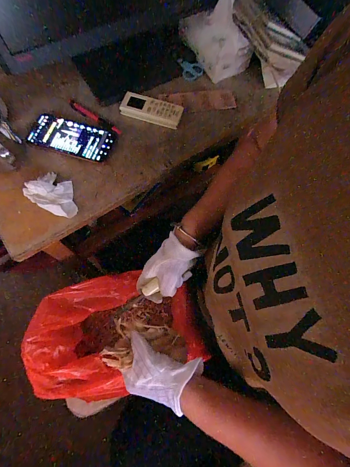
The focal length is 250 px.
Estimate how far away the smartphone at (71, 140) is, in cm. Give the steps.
Edge pixels: (31, 127), (112, 148)
Physical size across the view ≈ 16.2 cm
Size in the image = √((112 - 31)² + (148 - 127)²) = 84 px
Depth = focal length × physical size / size in the image = 250 × 16.2 / 84 = 48.2 cm
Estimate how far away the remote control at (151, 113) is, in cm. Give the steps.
Edge pixels: (121, 101), (181, 118)
Physical size across the view ≈ 12.6 cm
Size in the image = √((181 - 121)² + (118 - 101)²) = 62 px
Depth = focal length × physical size / size in the image = 250 × 12.6 / 62 = 50.8 cm
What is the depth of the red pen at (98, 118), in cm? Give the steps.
Edge pixels: (69, 102), (120, 132)
Physical size across the view ≈ 12.0 cm
Size in the image = √((120 - 69)² + (132 - 102)²) = 59 px
Depth = focal length × physical size / size in the image = 250 × 12.0 / 59 = 50.8 cm
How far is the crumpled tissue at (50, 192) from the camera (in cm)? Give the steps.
Edge pixels: (24, 184), (78, 209)
Physical size across the view ≈ 10.3 cm
Size in the image = √((78 - 24)² + (209 - 184)²) = 60 px
Depth = focal length × physical size / size in the image = 250 × 10.3 / 60 = 42.9 cm
